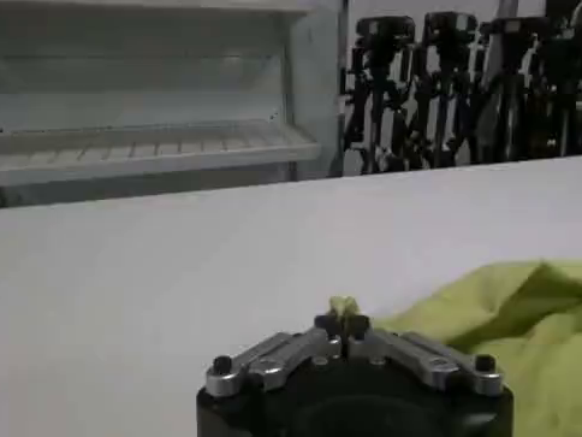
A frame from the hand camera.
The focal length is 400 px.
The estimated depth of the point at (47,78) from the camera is 1177 mm.
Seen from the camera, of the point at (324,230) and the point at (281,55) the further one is the point at (281,55).
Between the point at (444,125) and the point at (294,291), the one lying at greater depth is the point at (444,125).
